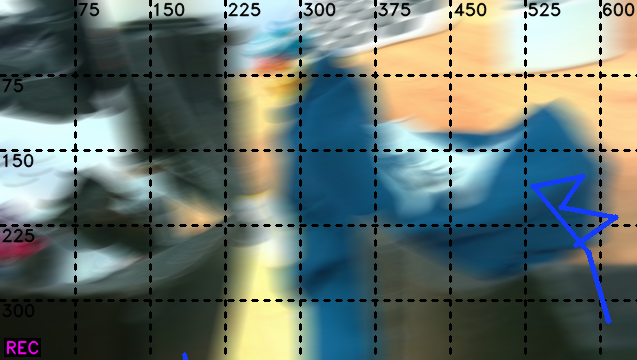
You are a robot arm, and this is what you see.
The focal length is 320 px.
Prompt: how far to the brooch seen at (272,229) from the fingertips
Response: around 0.028 meters

